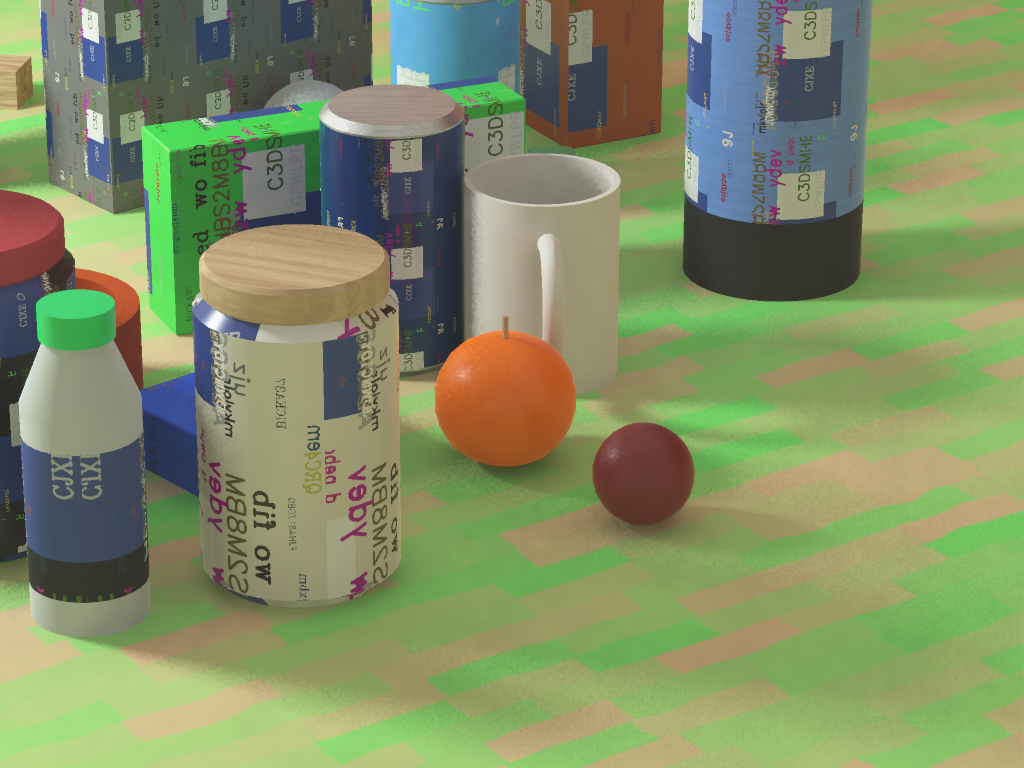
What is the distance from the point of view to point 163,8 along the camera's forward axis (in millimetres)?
1761

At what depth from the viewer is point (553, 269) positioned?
1.512m

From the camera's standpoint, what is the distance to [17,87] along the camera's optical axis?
1930mm

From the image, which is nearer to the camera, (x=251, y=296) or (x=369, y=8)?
(x=251, y=296)

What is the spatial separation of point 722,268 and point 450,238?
6.61 inches

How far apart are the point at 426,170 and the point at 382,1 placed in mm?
594

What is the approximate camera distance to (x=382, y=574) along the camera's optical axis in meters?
1.383

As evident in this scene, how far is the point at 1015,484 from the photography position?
4.869ft

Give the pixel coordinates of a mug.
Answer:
(546, 256)

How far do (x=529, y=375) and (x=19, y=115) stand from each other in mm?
556

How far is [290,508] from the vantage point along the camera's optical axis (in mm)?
1351

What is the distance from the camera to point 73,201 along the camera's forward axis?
1.800 meters

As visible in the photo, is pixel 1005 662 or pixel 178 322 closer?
pixel 1005 662

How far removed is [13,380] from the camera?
1.378 metres

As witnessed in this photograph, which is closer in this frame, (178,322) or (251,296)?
(251,296)

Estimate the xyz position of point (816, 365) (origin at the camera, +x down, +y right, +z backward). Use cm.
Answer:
(-0.9, 14.1, -160.3)

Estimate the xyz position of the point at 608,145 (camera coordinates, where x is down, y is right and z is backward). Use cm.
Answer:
(-13.0, 5.3, -188.3)

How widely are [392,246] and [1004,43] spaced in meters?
0.618

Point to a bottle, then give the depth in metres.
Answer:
(83, 473), 1.324 metres
